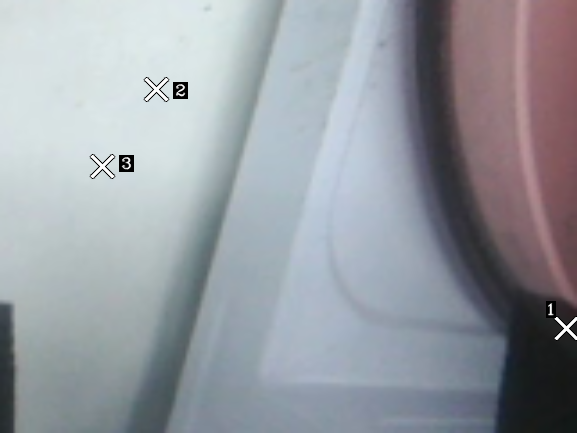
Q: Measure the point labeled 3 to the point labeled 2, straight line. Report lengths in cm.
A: about 2.0 cm
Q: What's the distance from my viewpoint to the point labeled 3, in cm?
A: about 23.5 cm
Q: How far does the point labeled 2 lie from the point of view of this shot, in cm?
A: about 24.1 cm
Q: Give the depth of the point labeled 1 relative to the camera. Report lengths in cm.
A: about 11.0 cm
